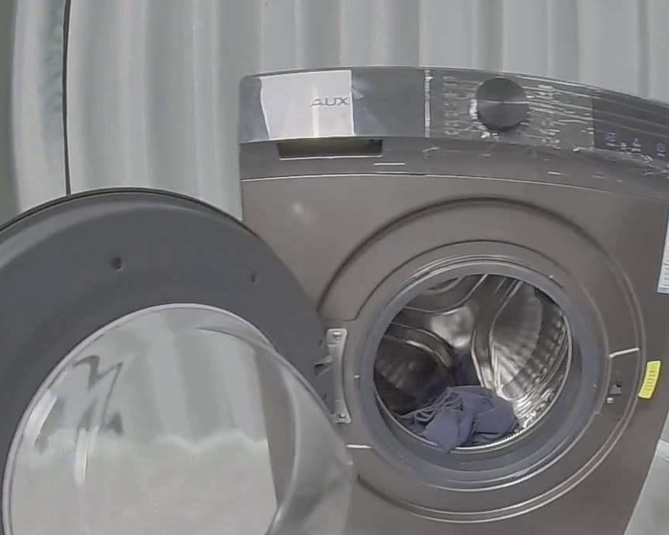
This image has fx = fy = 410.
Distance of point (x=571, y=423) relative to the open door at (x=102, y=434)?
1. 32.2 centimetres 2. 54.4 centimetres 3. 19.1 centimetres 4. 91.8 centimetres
2
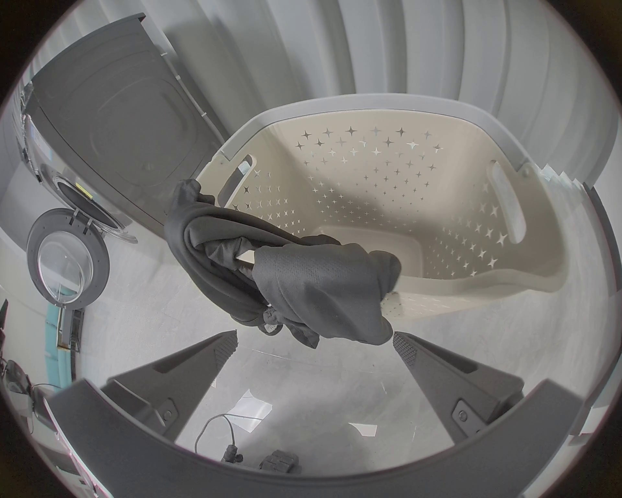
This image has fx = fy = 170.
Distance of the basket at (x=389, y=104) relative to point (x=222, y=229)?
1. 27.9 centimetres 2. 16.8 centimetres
1
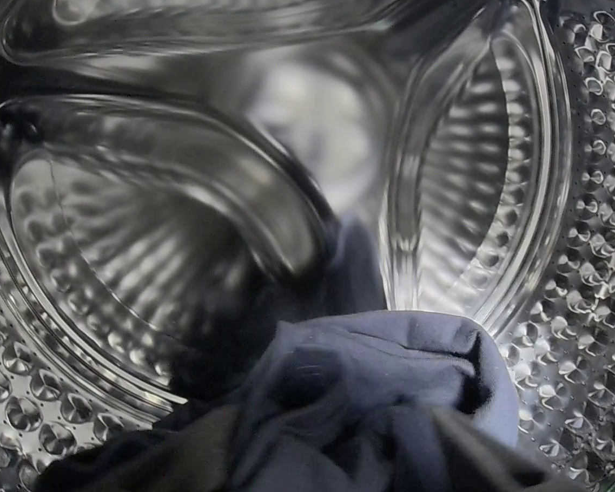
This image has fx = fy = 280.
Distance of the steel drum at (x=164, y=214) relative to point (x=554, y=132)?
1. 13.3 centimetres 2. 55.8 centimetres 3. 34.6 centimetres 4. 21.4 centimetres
3
